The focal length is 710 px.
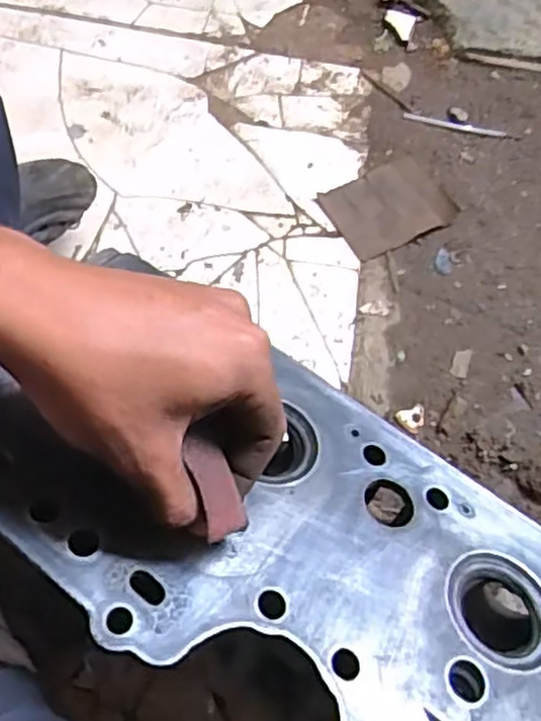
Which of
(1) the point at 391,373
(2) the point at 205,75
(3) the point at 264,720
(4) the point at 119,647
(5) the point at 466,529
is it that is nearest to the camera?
(4) the point at 119,647

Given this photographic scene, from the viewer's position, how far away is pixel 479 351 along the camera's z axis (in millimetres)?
528

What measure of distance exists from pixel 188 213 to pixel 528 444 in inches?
12.12

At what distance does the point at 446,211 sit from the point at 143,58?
315 mm

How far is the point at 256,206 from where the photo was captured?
22.51 inches

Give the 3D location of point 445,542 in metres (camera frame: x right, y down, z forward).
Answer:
(0.082, 0.084, 0.347)

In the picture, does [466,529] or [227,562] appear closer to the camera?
[227,562]

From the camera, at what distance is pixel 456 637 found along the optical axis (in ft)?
1.045

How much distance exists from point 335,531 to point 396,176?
1.164 ft

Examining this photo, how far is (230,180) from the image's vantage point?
1.894 ft

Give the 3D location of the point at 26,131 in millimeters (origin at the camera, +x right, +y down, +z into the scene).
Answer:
(-213, -200, 597)

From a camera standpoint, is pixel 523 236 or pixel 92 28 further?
pixel 92 28

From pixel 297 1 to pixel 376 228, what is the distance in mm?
295

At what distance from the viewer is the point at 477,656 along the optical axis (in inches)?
12.43

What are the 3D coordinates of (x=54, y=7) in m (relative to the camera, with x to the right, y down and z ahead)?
(-0.216, -0.351, 0.666)

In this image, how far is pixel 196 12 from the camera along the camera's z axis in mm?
669

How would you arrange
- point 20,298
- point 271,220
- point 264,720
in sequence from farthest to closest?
point 271,220 > point 264,720 > point 20,298

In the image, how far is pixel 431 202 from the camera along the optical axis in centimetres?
58.2

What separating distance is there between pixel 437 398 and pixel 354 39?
38.0cm

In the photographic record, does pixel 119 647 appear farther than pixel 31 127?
No

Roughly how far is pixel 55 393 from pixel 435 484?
0.201 meters

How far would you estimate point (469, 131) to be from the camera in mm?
622

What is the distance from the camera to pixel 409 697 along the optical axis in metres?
0.299
